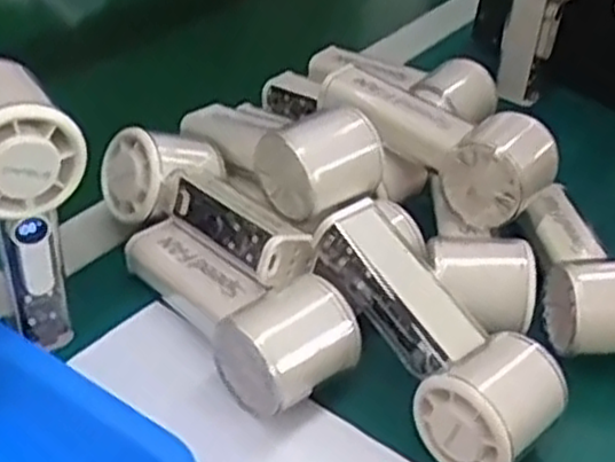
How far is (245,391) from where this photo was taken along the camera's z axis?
44.5 cm

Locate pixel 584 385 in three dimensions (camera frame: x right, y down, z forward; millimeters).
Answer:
(155, 87, 463)

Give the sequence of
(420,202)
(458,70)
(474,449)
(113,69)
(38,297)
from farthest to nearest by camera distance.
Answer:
1. (113,69)
2. (458,70)
3. (420,202)
4. (38,297)
5. (474,449)

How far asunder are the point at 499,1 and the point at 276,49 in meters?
0.80

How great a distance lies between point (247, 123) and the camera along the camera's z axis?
0.57m

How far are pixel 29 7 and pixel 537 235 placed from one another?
0.94m

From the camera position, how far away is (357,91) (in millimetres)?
540

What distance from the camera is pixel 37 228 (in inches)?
16.48

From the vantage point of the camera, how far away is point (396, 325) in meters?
0.43

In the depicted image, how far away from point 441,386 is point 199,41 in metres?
1.13

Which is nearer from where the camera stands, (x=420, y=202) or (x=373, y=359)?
(x=373, y=359)

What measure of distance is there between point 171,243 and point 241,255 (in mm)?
54

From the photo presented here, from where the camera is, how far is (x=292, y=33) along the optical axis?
149.8 cm

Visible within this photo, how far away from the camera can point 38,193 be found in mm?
397

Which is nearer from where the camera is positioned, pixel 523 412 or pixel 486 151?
pixel 523 412

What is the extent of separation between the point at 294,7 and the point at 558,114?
833 mm

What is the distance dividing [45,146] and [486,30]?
1.632ft

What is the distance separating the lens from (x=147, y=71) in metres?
1.40

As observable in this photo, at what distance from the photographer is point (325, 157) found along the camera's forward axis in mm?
527

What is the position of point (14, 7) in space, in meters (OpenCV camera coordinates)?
(-0.411, -0.314, 1.228)

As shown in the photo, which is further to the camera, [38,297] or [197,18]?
[197,18]

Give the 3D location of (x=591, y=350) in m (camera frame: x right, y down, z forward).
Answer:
(0.163, 0.068, 0.475)

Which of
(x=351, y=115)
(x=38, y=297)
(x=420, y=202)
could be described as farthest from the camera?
(x=420, y=202)
